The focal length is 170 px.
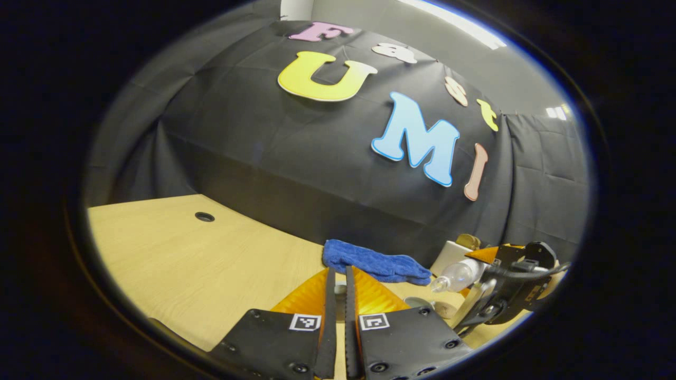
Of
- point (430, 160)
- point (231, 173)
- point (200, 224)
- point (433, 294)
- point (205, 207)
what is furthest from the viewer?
point (430, 160)

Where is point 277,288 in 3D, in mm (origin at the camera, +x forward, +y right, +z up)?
(240, -105, -182)

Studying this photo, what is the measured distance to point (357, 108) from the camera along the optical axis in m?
0.532

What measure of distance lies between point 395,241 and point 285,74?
32.59 inches

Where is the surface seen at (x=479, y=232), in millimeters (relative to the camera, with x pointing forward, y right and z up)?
(620, 722, -210)

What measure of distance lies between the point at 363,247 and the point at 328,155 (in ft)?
1.229

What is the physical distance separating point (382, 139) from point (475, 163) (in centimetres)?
52.1

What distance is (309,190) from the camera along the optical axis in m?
0.529

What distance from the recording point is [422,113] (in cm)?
56.5

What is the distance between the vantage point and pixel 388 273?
41.7 cm

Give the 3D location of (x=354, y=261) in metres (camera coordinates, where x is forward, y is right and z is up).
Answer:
(0.411, 0.044, -0.194)

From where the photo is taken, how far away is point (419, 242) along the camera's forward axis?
0.591 metres

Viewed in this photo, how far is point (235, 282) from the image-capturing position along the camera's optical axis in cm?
20.2

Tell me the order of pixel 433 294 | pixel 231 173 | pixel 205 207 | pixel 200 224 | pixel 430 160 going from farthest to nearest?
pixel 430 160 > pixel 231 173 > pixel 205 207 > pixel 433 294 > pixel 200 224

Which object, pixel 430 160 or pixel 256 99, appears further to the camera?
pixel 430 160

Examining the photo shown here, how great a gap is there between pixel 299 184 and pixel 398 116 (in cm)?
46.9

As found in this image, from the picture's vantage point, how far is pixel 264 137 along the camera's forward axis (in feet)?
1.597

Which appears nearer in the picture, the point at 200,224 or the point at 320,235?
the point at 200,224

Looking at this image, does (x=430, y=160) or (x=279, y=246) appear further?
(x=430, y=160)

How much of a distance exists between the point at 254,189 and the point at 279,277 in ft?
1.144

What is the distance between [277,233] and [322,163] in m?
0.294

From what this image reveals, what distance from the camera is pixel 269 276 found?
268mm

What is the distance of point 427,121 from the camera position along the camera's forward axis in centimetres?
56.8
